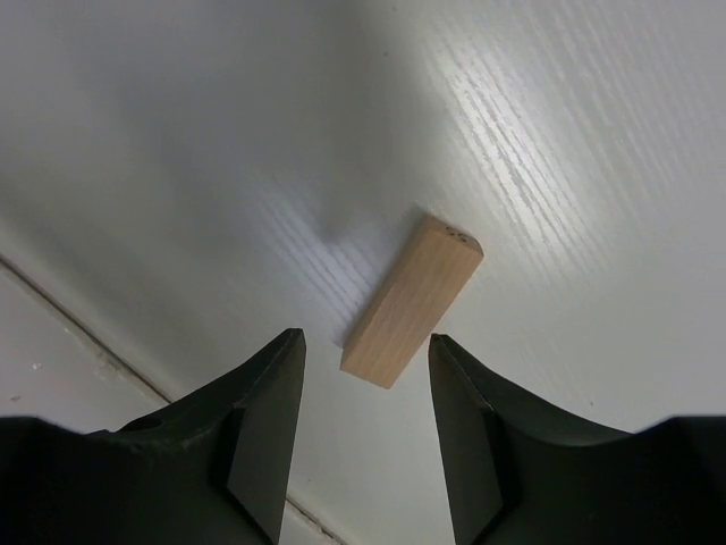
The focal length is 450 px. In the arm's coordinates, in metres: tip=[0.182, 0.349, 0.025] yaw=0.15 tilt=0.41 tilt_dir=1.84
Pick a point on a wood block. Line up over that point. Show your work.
Wood block: pixel (439, 260)
Spot straight below the gripper: (368, 285)
Offset right in the image ≈ 0.028 m
Offset up in the image ≈ 0.017 m
Image right, in the arm's axes = (cos(yaw), sin(yaw)) = (cos(0.15), sin(0.15)) = (0.989, 0.149)
Image up, in the arm's axes = (-sin(yaw), cos(yaw)) = (-0.149, 0.989)
Move = offset right · image right + offset up · image up = 0.028 · (0.989, 0.149) + 0.017 · (-0.149, 0.989) = (0.025, 0.021) m
Goal = tip + move = (0.182, 0.349) + (0.025, 0.021) = (0.207, 0.370) m
Distance to move = √(0.025² + 0.021²) = 0.033 m
Lined up to begin with (within 0.02 m)? 0.033 ≥ 0.02, so no
